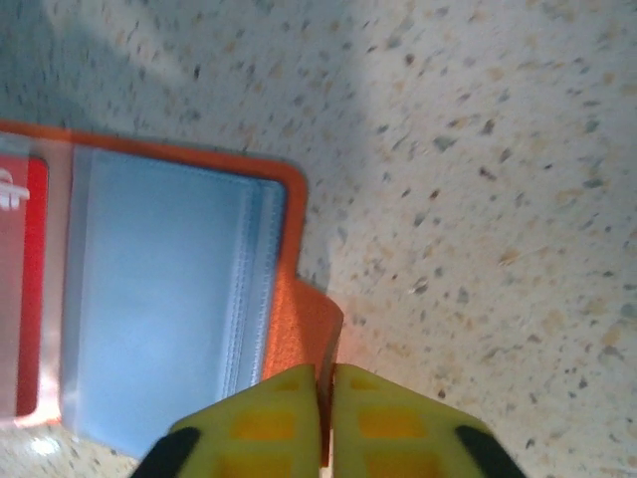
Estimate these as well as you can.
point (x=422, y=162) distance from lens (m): 0.09
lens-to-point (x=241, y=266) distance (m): 0.11
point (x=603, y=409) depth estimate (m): 0.08
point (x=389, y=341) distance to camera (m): 0.10
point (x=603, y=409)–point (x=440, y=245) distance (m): 0.05
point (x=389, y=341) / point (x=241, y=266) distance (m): 0.04
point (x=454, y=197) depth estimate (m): 0.09
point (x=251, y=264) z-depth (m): 0.11
